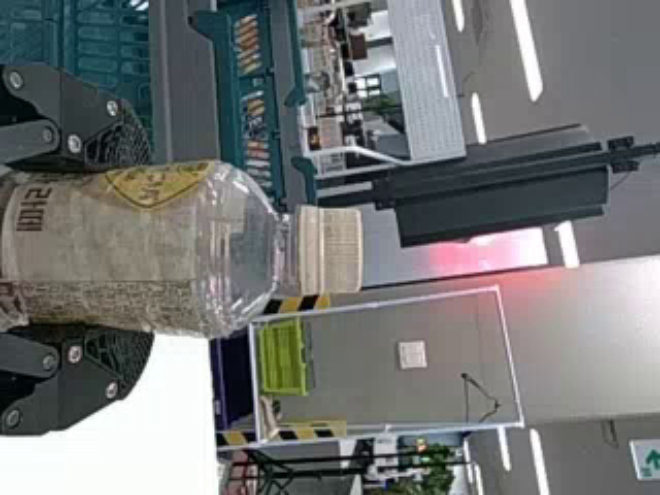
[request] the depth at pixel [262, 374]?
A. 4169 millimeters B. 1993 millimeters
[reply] B.
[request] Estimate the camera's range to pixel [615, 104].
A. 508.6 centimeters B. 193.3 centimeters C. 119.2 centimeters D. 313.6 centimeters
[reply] D.
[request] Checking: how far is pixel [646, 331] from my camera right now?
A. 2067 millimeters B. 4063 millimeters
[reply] A.
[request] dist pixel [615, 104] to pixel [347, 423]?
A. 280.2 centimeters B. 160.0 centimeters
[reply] A.
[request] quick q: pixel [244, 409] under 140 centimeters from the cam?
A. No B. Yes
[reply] A.
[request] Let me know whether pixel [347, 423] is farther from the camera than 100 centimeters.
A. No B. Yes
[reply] B.
